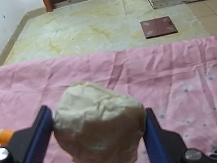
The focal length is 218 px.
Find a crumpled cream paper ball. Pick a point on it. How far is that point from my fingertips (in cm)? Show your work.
Where the fingertips would meet: pixel (97, 121), depth ≈ 12.9 cm
Crumpled cream paper ball: pixel (99, 136), depth ≈ 10.4 cm
Forward = object depth − fingertip depth = 10.4 − 12.9 = -2.5 cm
Right of the fingertips ≈ 0.1 cm
Down from the fingertips ≈ 0.1 cm
Straight-line distance = √(forward² + right² + down²) = √((-2.5)² + 0.1² + 0.1²) = 2.5 cm
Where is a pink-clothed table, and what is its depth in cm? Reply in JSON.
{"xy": [198, 79], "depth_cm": 20.7}
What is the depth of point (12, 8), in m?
2.310
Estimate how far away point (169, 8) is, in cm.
189.6
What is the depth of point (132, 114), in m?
0.105
